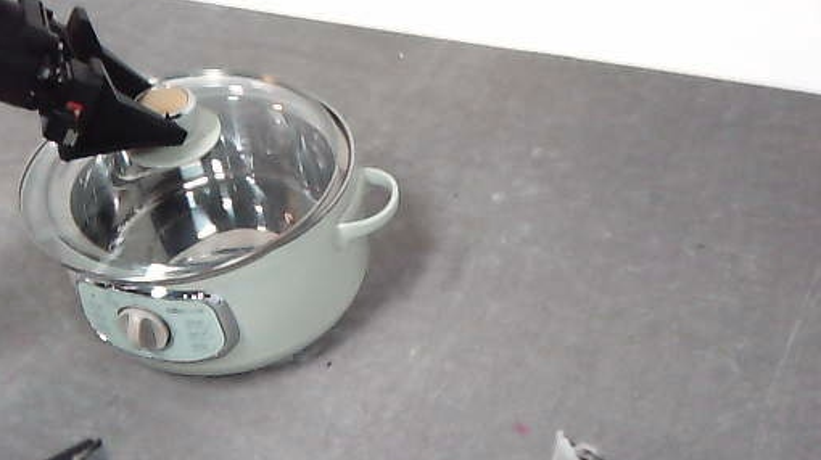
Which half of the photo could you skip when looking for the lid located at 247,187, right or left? right
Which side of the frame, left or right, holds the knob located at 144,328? left
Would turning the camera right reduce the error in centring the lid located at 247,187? no
